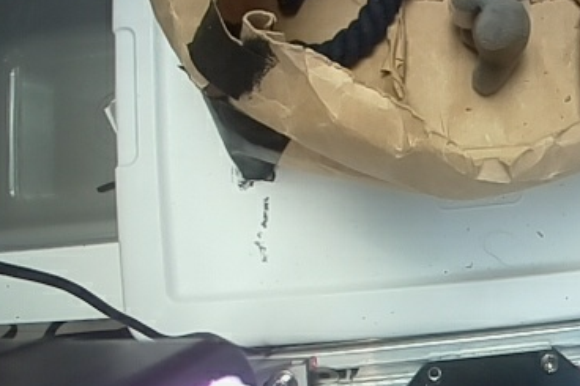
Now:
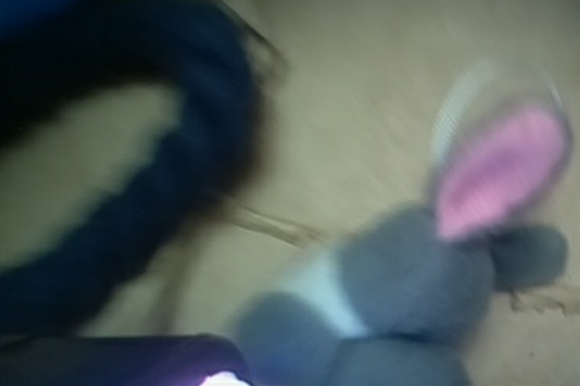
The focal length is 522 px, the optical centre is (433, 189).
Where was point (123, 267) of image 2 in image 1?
[388, 14]
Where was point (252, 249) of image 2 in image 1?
[425, 6]
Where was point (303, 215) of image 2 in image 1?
out of view
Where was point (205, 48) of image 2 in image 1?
out of view
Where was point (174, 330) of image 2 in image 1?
[406, 41]
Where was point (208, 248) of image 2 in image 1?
[408, 10]
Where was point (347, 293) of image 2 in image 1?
out of view
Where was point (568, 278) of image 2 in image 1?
out of view
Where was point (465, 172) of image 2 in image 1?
out of view
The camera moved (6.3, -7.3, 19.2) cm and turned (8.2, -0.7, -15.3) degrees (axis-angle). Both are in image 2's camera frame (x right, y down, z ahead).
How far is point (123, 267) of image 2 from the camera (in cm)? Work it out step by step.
Same point in image 1: (388, 14)
Lens distortion: too large to triangulate
Depth by eye: about 10.3 cm
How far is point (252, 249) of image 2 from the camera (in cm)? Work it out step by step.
Same point in image 1: (425, 6)
Lens distortion: small
With the camera's turn undone = (425, 6) rotated by (-8.2, 0.7, 15.3) degrees = (469, 90)
Parallax in x = 469 - 252 = 217 px
Pixels from centre = 469 - 433 = 36 px
Depth = (focal length * move right - pixels from centre * move ahead) / parallax = (522 * 6.3 - 36 * 19.2) / 217 = (3288.6 - 691.2) / 217 = 2597.4 / 217 = 12.0 cm
